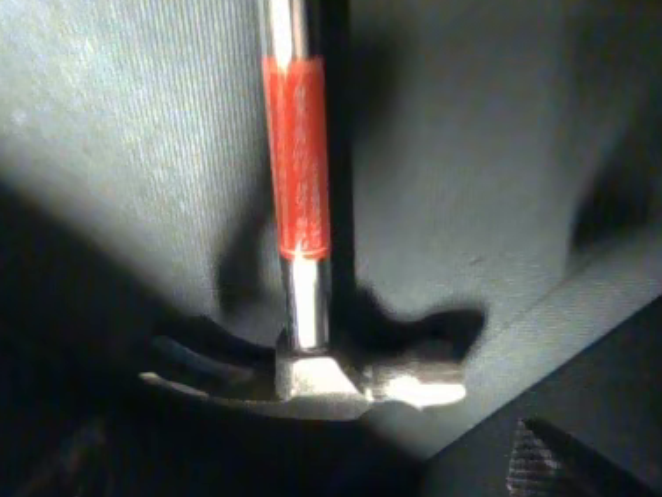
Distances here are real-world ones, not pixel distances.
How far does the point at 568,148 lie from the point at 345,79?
4.5cm

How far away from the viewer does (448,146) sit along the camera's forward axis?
0.361 feet

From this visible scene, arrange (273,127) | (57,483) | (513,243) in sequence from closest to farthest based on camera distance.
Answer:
1. (57,483)
2. (273,127)
3. (513,243)

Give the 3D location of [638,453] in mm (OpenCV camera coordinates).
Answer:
(57, 38, 106)

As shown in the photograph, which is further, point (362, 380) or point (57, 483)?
point (362, 380)

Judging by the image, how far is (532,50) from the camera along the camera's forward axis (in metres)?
0.10

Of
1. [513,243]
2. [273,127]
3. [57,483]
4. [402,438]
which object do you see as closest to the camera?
[57,483]

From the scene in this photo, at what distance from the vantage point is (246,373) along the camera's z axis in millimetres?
135

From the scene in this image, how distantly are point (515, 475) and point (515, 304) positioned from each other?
41mm

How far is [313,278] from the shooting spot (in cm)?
11.1

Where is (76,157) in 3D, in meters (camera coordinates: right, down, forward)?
(-0.050, -0.018, 0.109)

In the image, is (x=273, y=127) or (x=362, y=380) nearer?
(x=273, y=127)

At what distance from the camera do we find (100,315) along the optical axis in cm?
12.7

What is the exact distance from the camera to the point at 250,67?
102 millimetres

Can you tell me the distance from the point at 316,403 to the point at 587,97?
0.275 feet

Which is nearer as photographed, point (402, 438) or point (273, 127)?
point (273, 127)

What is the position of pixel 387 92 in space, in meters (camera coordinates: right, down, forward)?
(0.010, -0.028, 0.104)

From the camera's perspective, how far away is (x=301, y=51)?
0.09 metres

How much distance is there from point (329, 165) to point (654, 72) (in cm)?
6.1

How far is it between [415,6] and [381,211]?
3.9cm

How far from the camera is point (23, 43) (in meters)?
0.10

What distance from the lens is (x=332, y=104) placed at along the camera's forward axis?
0.10 metres
